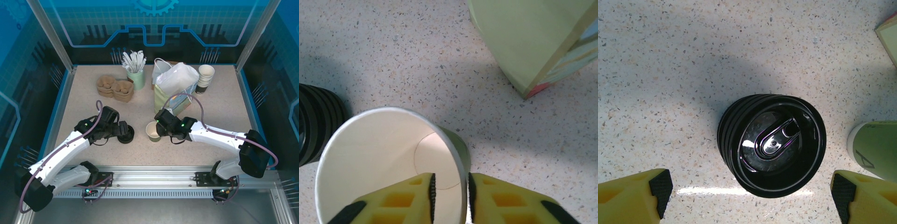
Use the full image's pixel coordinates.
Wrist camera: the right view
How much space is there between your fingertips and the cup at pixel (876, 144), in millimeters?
178 millimeters
